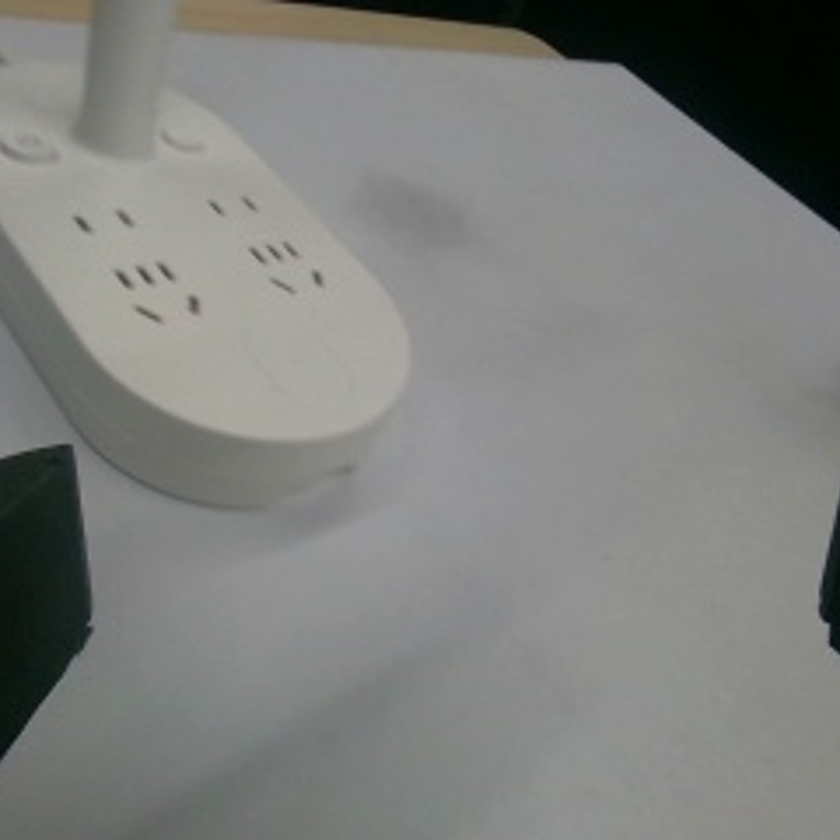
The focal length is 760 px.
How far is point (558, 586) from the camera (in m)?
0.23
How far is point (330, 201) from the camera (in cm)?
32.9
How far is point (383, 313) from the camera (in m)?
0.24
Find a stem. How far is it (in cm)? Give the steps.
Position in the image: (120, 68)
Edges: (86, 70), (162, 81)
Size in pixels = sqrt((162 - 86)^2 + (81 - 70)^2) = 77 px
Actual size ≈ 2.2 cm
Distance = focal length * actual size / size in pixels = 760 * 2.2 / 77 = 21.7 cm
